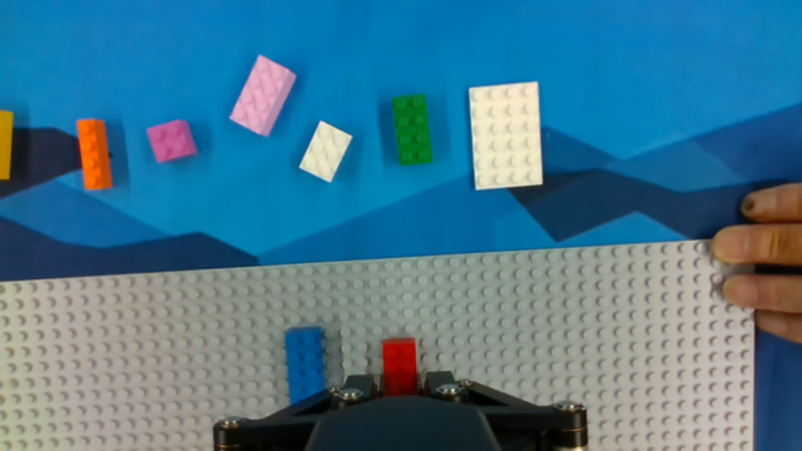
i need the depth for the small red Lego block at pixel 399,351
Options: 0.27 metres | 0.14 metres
0.27 metres
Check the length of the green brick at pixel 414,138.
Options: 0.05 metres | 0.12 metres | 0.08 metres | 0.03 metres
0.03 metres
